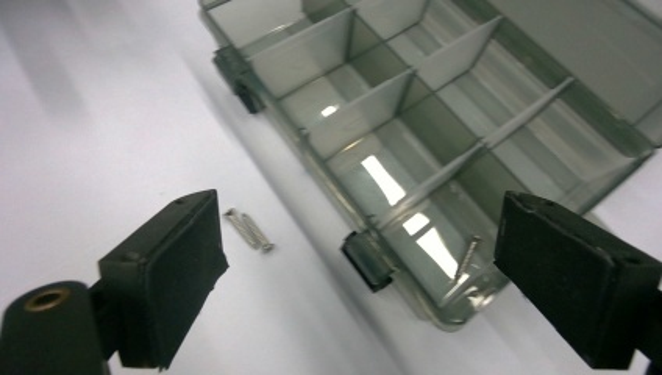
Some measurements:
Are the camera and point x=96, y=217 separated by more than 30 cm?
Nope
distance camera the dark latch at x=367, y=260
Roughly 14.1 cm from the viewpoint.
